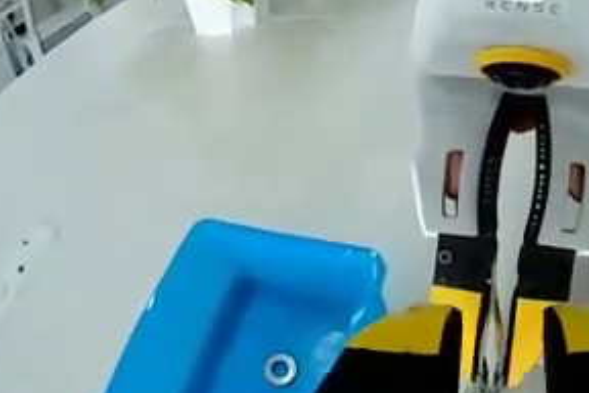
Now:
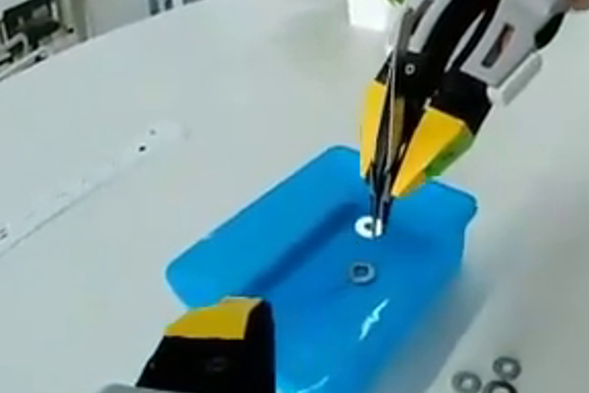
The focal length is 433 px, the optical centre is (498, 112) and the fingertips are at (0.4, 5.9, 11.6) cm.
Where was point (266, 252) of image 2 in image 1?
[176, 375]
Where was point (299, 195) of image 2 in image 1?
[183, 295]
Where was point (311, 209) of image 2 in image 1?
[205, 303]
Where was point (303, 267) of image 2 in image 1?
[219, 380]
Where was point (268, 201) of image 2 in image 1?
[151, 319]
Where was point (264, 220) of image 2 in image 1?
[157, 340]
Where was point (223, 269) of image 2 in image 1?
out of view
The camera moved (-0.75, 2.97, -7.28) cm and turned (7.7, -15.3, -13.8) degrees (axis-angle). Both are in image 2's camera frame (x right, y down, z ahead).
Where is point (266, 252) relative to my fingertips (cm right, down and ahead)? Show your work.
Same point in image 1: (176, 375)
Lens distortion: too large to triangulate
Depth by eye ≈ 24.8 cm
Right of the camera ≈ -15.5 cm
Down from the camera ≈ 9.4 cm
From the fingertips = (right, down, depth) − fingertips = (-15.5, 9.4, 24.8) − (0.4, 5.9, 11.6) = (-15.9, 3.5, 13.2) cm
Between the fingers? no
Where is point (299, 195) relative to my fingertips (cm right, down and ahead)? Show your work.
Same point in image 1: (183, 295)
Lens distortion: too large to triangulate
Depth by eye ≈ 27.4 cm
Right of the camera ≈ -13.8 cm
Down from the camera ≈ 5.8 cm
From the fingertips = (right, down, depth) − fingertips = (-13.8, 5.8, 27.4) − (0.4, 5.9, 11.6) = (-14.2, -0.1, 15.8) cm
Between the fingers? no
